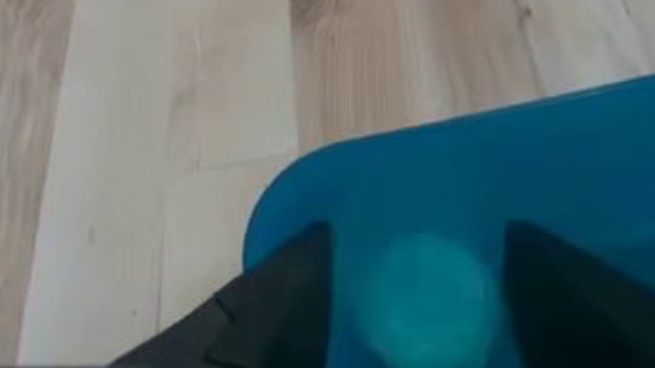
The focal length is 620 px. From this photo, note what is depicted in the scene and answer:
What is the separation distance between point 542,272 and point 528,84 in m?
0.109

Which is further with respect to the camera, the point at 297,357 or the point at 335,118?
the point at 335,118

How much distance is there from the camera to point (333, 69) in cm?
20.3

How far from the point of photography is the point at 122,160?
0.208 metres

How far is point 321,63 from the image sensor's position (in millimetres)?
205

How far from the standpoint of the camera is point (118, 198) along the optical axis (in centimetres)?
20.2

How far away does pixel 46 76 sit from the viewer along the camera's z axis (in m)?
0.233

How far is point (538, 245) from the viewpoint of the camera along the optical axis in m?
0.094

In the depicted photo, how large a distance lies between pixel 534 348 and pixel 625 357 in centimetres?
2.7

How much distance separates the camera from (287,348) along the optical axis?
7.3cm

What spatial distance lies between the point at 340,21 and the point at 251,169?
0.061 m

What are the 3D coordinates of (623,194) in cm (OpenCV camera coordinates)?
(6.8, 0.2, 13.7)

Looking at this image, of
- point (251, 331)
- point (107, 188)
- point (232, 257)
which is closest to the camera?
point (251, 331)

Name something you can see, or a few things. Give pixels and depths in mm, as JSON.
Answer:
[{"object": "pale blue-green round pill bottle", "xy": [428, 306], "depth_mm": 99}]

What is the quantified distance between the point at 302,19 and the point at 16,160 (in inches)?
4.33

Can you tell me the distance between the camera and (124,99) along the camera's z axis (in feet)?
0.717

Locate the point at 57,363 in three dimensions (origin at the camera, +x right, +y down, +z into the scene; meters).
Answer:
(-0.076, 0.050, 0.183)
